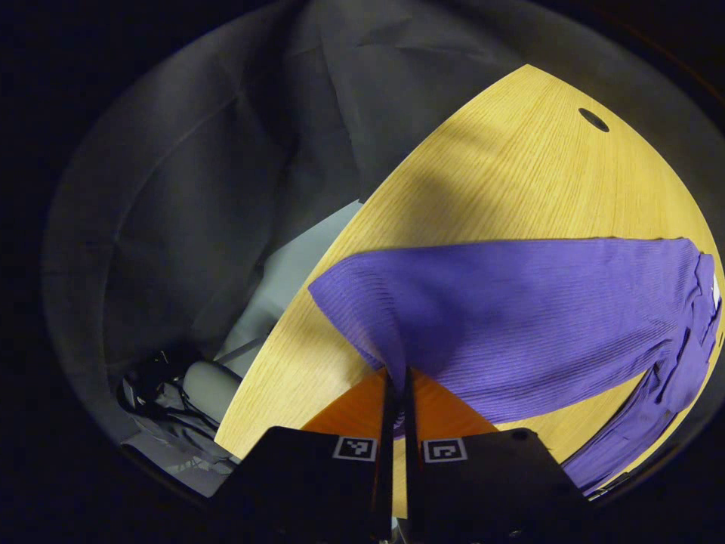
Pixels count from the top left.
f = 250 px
**Question:** For this image, determine the depth of the worktop near 521,174. Measure in inches. No need to be exact. Just the number.
**Answer:** 6

**Question:** From this vantage point, how far off is the point at 433,168? Measure in inches. No need to be exact. Just the number.
**Answer:** 7

**Question:** Quick one: depth of the point at 354,319? Measure in inches. No need to be exact. Just the number.
**Answer:** 6

**Question:** If you measured straight from the point at 320,233 to the point at 433,168 with a ruler, what would you get? Measure in inches. No need to be exact. Just the number.
**Answer:** 26

**Question:** I need to know if the point at 428,248 is closer than 10 in to the camera. Write 1 for yes and 0 for no.
**Answer:** 1

